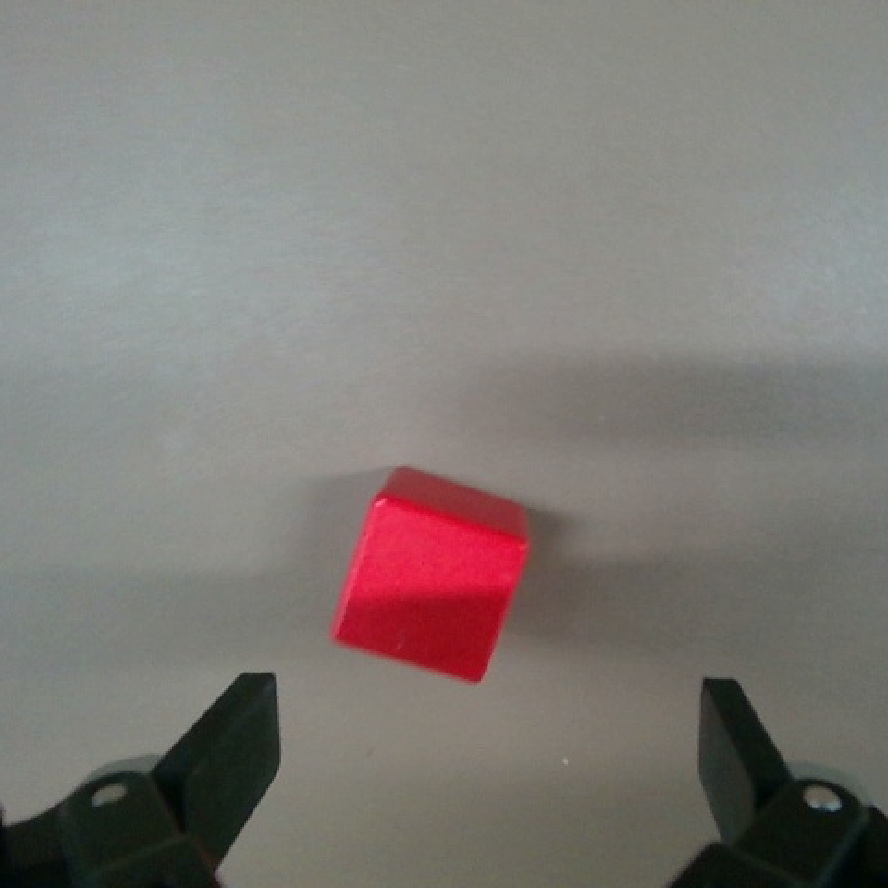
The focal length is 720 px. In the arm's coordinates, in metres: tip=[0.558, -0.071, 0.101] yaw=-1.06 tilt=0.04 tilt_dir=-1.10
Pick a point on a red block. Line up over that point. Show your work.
Red block: at (441, 555)
Going straight down, the gripper lands at: (493, 632)
Error right in the picture ≈ -0.016 m
Error up in the picture ≈ 0.025 m
Picture right, in the arm's axes = (cos(yaw), sin(yaw)) = (cos(-1.06), sin(-1.06)) = (0.489, -0.872)
Picture up, in the arm's axes = (-sin(yaw), cos(yaw)) = (0.872, 0.489)
Move = error right · picture right + error up · picture up = -0.016 · (0.489, -0.872) + 0.025 · (0.872, 0.489) = (0.014, 0.026) m
Target = tip + move = (0.558, -0.071) + (0.014, 0.026) = (0.572, -0.045) m
Distance to move = √(0.014² + 0.026²) = 0.030 m
Already lined up (within 0.02 m)? 0.030 ≥ 0.02, so no
